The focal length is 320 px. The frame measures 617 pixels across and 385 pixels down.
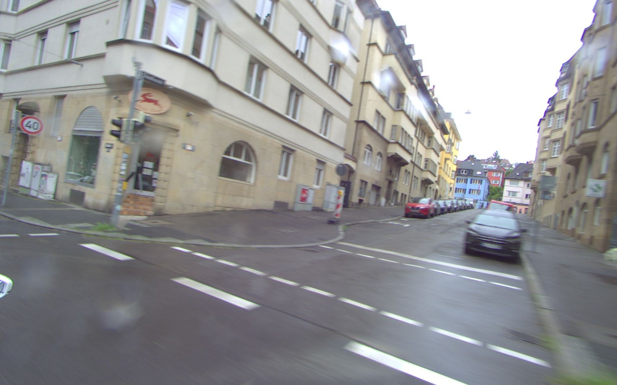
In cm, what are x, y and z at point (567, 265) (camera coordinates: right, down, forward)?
(872, 212, 1076)

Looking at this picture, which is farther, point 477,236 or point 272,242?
point 477,236

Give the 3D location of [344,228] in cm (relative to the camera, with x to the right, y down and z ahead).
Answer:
(160, 123, 1445)

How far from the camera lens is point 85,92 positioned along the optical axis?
41.5ft

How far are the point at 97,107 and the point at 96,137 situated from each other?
1.10 meters

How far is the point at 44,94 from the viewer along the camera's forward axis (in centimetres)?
1467

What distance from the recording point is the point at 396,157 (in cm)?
3318

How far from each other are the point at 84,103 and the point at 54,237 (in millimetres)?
7779

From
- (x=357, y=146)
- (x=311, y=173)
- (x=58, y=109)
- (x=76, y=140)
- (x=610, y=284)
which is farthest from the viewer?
(x=357, y=146)

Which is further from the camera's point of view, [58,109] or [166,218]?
[58,109]

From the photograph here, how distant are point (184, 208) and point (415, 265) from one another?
27.9ft

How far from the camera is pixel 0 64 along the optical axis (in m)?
17.7

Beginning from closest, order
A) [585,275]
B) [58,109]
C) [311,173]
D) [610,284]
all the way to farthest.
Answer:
[610,284], [585,275], [58,109], [311,173]

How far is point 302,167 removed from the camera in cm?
1866

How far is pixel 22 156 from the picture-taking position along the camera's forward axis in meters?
15.4

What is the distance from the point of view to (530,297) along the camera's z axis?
21.8 ft

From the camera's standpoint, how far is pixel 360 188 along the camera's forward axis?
2856cm

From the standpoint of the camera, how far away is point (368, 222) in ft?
62.3

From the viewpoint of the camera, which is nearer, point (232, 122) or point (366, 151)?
point (232, 122)

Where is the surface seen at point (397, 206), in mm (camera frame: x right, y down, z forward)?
(10122, 628, 36748)

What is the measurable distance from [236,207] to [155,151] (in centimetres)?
533

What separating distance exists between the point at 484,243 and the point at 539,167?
45.5 metres

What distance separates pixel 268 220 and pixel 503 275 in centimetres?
867
